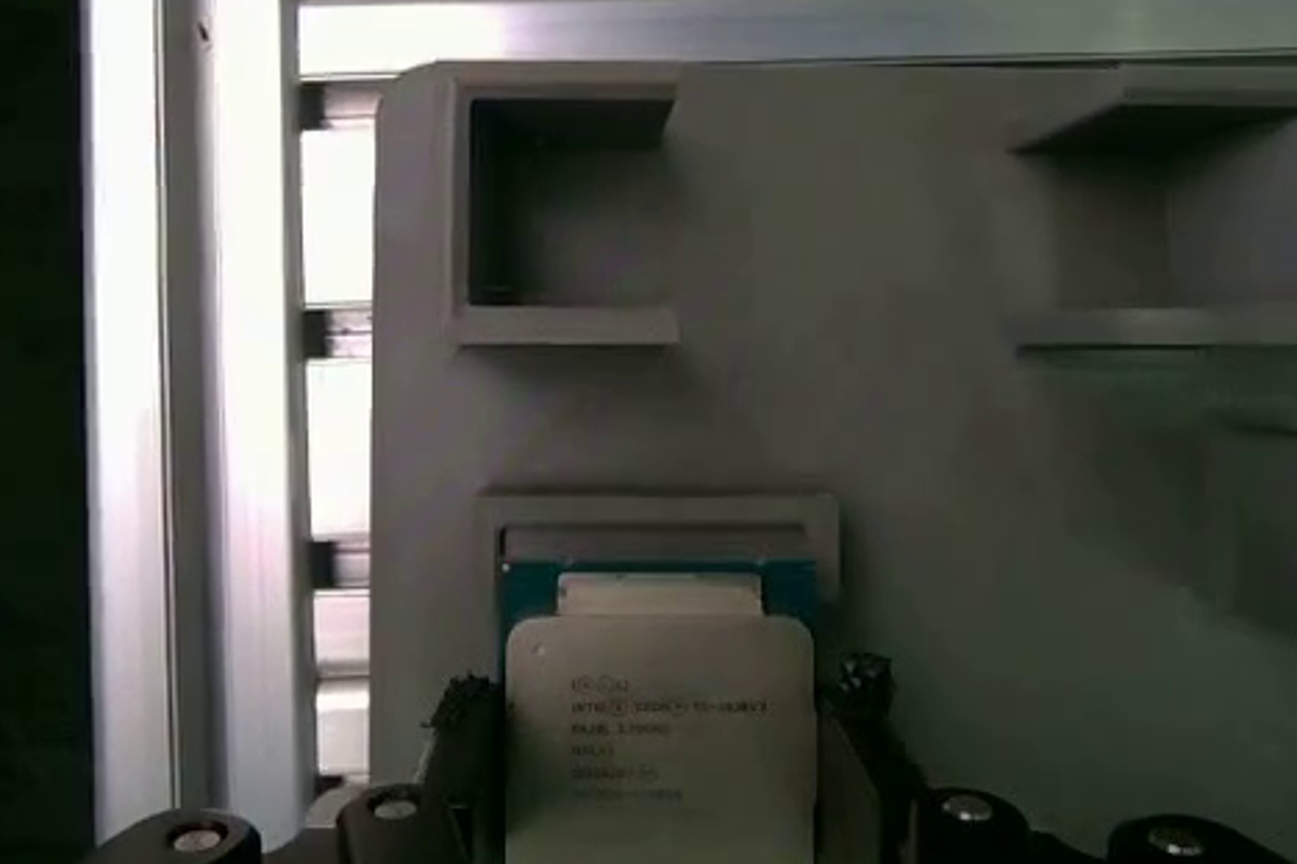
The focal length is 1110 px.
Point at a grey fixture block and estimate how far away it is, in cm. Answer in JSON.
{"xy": [1201, 190], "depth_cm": 17.6}
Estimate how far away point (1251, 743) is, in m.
0.18
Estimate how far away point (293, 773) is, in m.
0.19
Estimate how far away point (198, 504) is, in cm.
19.1
